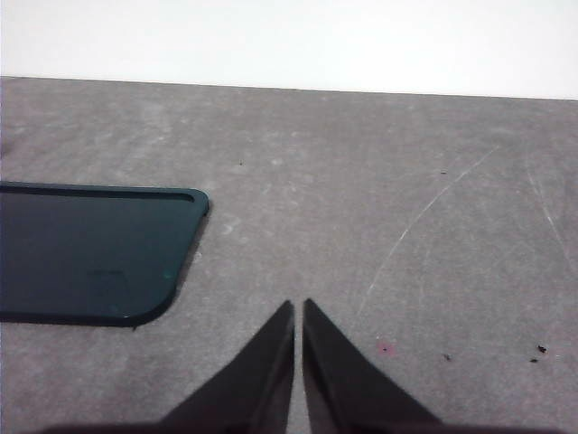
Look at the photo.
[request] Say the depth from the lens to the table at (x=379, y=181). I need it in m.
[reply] 0.431 m from the camera.
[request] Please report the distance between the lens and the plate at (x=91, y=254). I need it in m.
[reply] The depth is 0.314 m.
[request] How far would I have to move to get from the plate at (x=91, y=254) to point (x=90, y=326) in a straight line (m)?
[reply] Straight line: 0.072 m.
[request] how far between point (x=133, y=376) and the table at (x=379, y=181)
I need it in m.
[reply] About 0.297 m apart.
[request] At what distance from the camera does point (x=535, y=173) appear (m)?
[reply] Around 0.457 m.
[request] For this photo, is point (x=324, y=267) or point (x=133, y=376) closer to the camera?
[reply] Point (x=133, y=376), I think.
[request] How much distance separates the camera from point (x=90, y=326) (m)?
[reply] 0.261 m, roughly.
